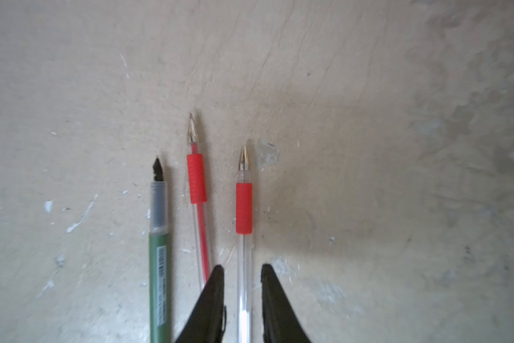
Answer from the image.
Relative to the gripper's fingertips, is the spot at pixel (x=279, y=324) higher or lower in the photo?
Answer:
Lower.
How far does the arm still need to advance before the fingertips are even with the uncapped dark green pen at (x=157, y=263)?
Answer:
Roughly 2.0 cm.
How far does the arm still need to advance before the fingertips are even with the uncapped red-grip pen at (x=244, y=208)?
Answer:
Roughly 3.6 cm.
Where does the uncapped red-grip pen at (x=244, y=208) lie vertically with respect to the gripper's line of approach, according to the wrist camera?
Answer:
1.0 cm up.
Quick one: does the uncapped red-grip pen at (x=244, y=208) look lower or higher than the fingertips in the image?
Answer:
Higher.
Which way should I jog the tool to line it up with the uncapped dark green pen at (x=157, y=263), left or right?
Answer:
Left.
